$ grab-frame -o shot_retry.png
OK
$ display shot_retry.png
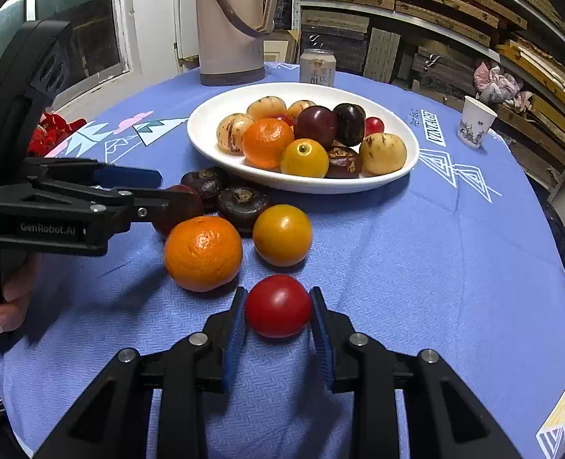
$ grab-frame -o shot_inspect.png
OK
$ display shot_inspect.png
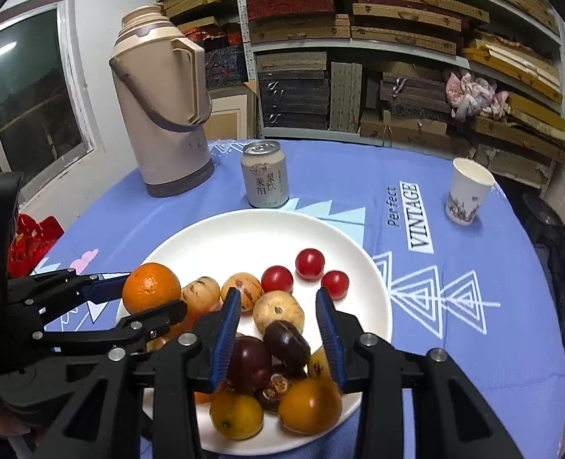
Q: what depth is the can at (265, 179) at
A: Roughly 32.2 centimeters from the viewpoint.
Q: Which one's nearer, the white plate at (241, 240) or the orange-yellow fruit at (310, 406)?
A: The orange-yellow fruit is closer.
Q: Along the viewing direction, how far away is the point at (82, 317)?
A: Depth: 21.8 centimeters.
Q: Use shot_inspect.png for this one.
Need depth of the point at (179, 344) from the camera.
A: 7.1 centimeters.
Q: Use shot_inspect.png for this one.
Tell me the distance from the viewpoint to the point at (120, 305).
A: The point at (120, 305) sits about 19.0 centimeters away.
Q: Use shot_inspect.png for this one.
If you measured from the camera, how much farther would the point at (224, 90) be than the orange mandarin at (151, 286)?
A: Estimated 102.0 centimeters.
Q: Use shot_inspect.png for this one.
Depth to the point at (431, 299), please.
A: Looks like 21.1 centimeters.
